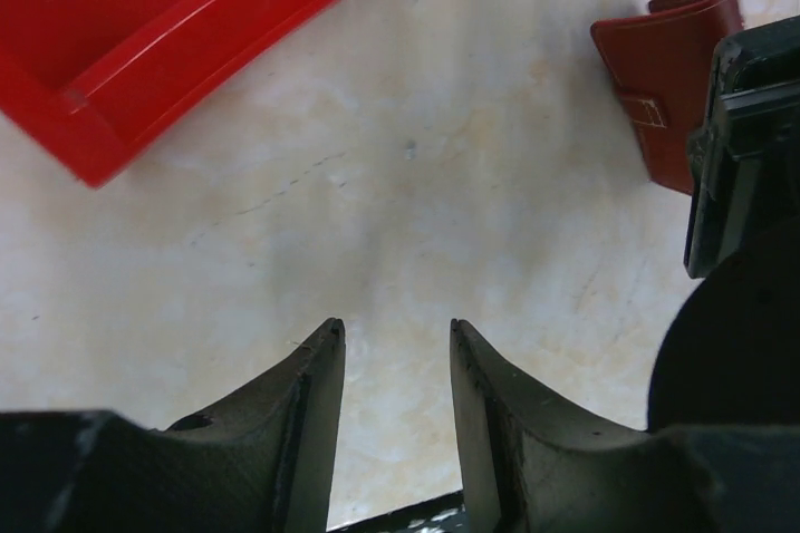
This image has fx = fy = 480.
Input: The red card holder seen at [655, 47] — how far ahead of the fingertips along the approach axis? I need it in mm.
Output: 141 mm
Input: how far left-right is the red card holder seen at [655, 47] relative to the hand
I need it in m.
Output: right: 0.121 m
